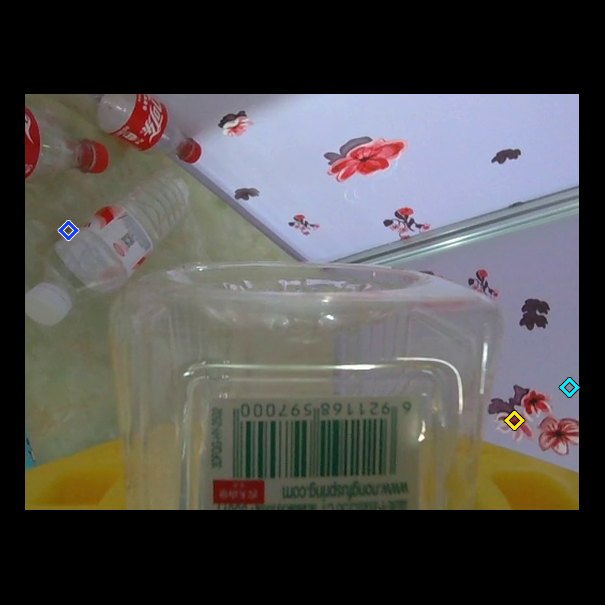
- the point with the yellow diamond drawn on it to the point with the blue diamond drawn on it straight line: 27.6 inches
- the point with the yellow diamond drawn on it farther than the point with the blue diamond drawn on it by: 11.9 inches
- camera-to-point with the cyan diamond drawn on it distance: 26.7 inches
